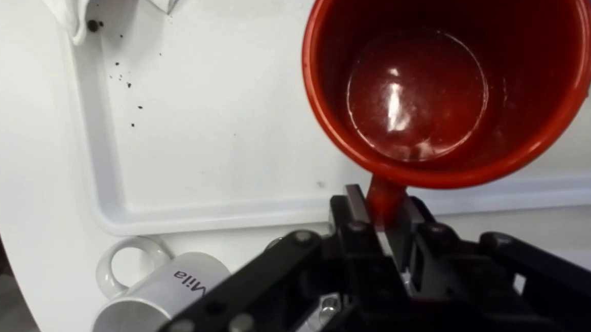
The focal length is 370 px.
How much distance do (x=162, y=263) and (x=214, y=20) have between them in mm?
225

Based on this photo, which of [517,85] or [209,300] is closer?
[209,300]

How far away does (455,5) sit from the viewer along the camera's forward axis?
15.2 centimetres

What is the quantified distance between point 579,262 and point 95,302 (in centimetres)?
45.2

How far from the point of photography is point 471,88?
0.551 ft

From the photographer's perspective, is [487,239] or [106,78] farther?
[106,78]

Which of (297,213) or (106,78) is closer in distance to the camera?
(297,213)

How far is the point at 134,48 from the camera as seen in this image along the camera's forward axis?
1.144 feet

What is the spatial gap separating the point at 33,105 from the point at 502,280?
1.444ft

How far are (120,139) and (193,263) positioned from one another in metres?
0.138

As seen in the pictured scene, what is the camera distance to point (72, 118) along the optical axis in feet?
1.130

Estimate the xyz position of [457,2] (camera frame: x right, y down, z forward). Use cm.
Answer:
(6.5, -6.6, 15.0)

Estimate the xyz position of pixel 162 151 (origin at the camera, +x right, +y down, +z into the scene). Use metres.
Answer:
(-0.124, -0.014, 0.354)

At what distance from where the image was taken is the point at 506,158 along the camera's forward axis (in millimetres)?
120

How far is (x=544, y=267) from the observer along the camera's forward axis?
4.19 inches

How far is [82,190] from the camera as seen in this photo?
1.261 feet

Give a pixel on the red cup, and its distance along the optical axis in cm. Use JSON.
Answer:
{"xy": [421, 99], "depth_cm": 17.2}

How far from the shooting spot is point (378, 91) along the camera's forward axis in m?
0.175
